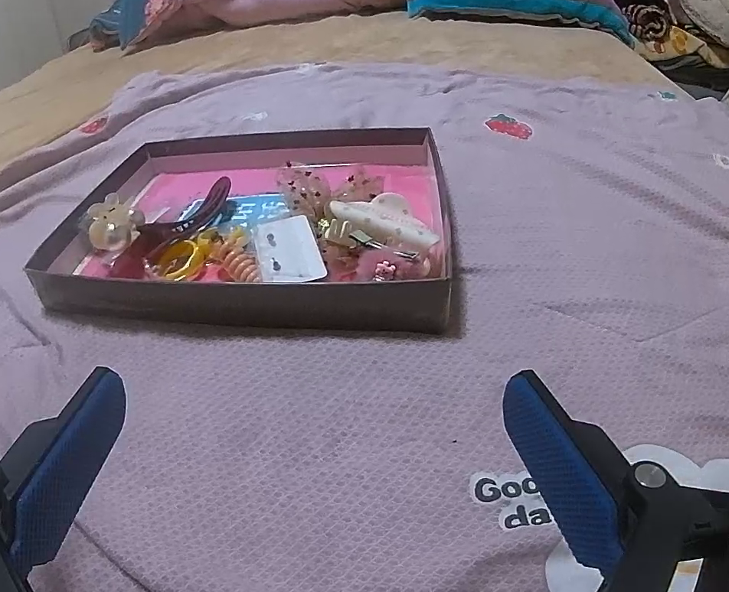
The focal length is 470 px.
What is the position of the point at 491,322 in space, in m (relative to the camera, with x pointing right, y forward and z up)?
(0.078, 0.283, -0.017)

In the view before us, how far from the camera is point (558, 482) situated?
0.287ft

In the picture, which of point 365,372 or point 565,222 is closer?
point 365,372

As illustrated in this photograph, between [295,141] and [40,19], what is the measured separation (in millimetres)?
2848

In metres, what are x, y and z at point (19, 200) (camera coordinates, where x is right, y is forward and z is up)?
(-0.398, 0.431, 0.102)

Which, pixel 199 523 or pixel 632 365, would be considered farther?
pixel 632 365

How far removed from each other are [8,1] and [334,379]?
2.951 m

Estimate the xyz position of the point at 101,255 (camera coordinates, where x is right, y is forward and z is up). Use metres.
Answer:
(-0.223, 0.355, 0.031)

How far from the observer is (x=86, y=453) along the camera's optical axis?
0.084 meters

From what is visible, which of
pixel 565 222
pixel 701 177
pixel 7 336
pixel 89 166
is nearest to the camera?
pixel 7 336

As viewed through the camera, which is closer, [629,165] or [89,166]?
[629,165]

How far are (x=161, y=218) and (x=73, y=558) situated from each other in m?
0.305

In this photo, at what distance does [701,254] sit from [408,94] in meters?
0.425

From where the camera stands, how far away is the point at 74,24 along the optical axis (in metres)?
2.126

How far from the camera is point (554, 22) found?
1.017 m

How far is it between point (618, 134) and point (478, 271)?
0.319 m

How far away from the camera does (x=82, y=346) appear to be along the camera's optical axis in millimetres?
279

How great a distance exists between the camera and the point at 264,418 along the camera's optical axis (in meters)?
0.239

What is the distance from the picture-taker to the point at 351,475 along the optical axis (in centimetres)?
21.5

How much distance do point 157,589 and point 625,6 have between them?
5.830ft

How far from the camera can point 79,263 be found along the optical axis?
1.138 feet

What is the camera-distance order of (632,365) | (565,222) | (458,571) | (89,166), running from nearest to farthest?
(458,571) → (632,365) → (565,222) → (89,166)

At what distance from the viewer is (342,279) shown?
31.3cm
